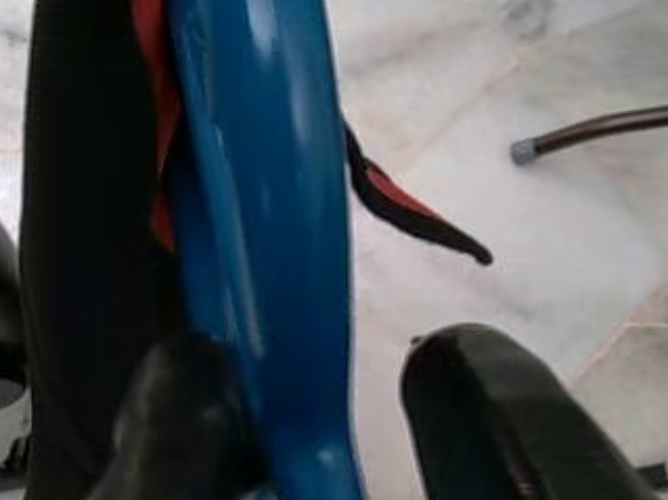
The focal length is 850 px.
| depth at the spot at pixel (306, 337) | 3.4 in |
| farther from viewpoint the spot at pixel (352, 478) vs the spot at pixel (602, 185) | the spot at pixel (602, 185) |
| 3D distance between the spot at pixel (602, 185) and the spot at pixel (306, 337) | 37.1 in |
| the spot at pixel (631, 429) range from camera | 33.1 in |
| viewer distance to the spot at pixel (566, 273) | 36.1 in |
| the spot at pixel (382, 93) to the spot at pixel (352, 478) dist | 36.6 in |
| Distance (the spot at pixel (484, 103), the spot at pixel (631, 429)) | 15.8 in |
